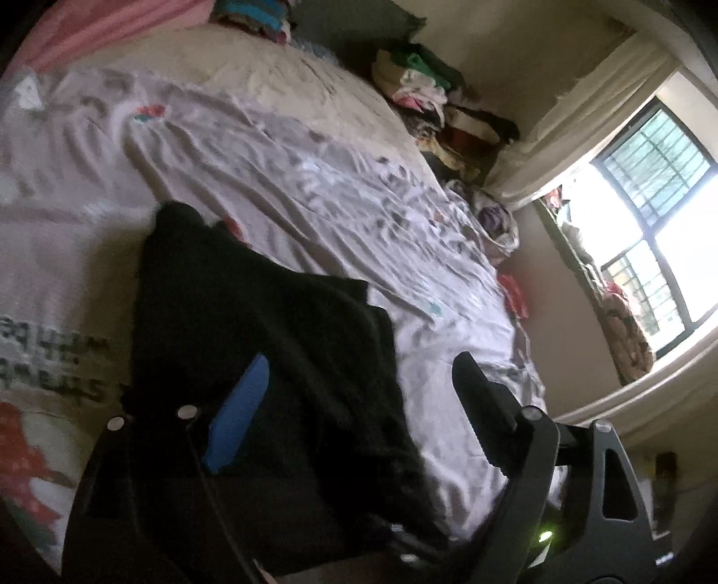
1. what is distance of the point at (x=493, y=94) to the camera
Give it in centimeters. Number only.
148
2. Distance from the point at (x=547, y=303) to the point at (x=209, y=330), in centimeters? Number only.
180
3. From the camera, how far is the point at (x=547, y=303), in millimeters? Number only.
1426
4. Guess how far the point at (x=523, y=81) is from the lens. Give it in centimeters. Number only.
148
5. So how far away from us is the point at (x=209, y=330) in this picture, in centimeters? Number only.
14
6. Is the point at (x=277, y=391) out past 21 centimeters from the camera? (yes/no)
no
